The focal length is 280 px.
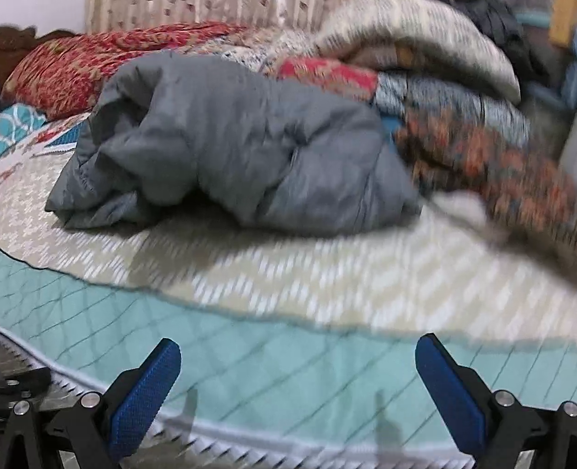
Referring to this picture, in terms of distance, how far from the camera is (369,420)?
0.14 m

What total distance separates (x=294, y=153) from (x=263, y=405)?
203 millimetres

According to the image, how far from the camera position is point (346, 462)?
125 mm

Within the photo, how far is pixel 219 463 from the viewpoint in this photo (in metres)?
0.12

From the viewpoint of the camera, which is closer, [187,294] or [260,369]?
[260,369]

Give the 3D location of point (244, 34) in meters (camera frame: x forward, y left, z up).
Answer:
(0.841, 0.162, 0.734)

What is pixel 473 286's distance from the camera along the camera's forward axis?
23.4cm

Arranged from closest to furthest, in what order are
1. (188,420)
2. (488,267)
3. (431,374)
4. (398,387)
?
(431,374)
(188,420)
(398,387)
(488,267)

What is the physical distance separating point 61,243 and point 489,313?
455 millimetres

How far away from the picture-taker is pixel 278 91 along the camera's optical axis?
27.9cm

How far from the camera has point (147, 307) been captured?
7.78 inches

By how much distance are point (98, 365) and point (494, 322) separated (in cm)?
32.9

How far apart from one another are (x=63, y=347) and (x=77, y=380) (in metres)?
0.04

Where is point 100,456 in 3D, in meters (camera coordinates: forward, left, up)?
(0.040, 0.045, -0.050)

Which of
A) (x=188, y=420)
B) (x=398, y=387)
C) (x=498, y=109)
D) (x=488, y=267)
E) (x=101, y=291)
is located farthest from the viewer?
(x=498, y=109)

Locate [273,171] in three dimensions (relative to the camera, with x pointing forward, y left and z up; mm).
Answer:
(225, 12, 51)

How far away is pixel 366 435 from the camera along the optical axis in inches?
5.44

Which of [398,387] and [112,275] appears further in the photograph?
[112,275]

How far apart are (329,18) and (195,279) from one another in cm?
100.9

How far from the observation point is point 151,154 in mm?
163

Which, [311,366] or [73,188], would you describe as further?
[73,188]

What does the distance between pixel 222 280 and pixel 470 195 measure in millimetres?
290

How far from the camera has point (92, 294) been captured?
0.20m
